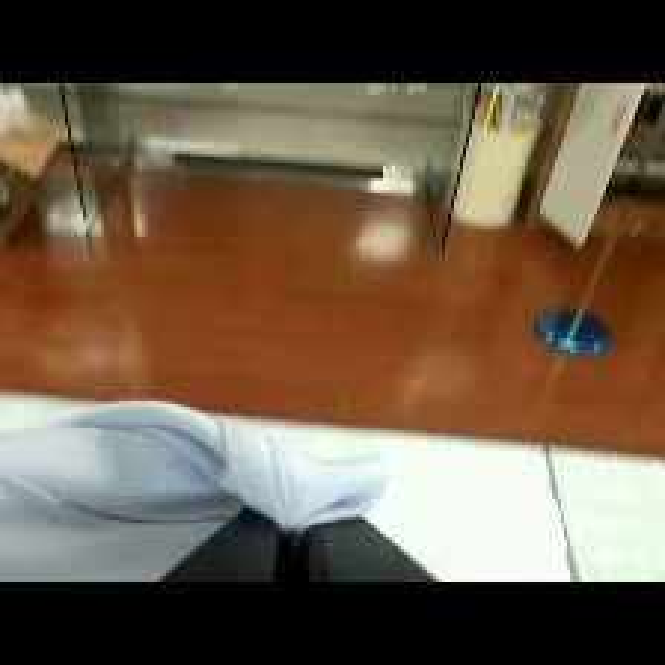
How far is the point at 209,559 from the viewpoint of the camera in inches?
5.48
